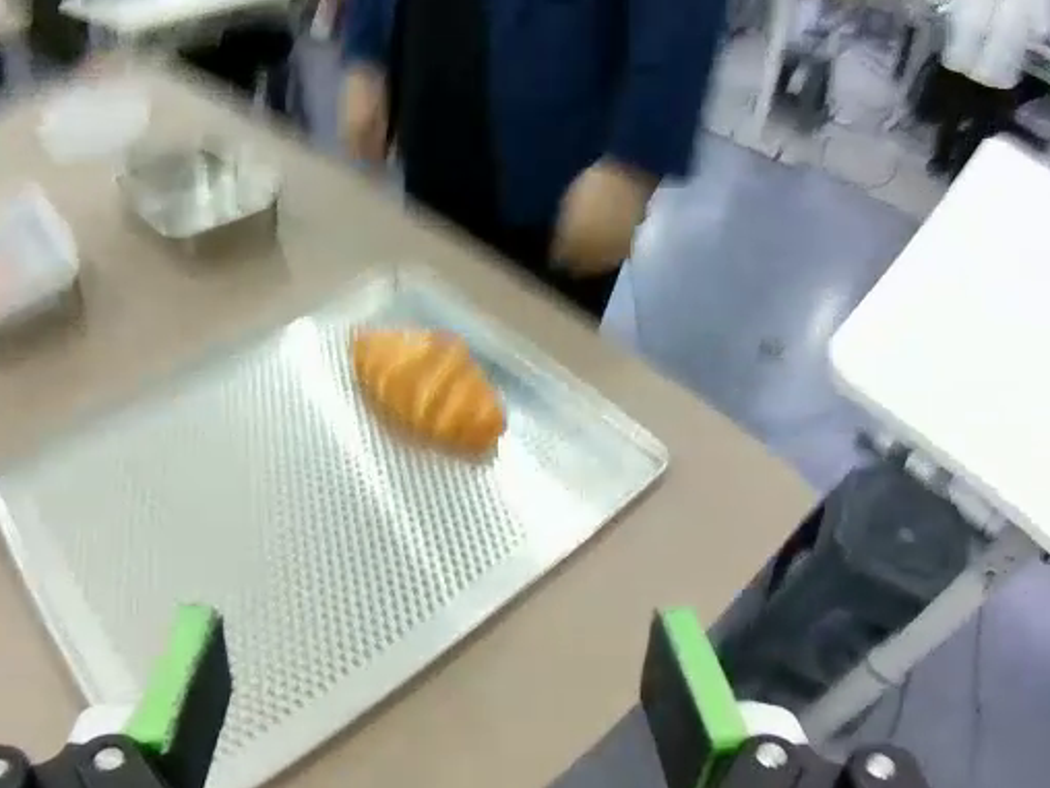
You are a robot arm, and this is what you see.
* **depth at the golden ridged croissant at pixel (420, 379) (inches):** 20.8
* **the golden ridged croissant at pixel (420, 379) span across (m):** 0.098
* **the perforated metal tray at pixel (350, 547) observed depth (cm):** 47.3
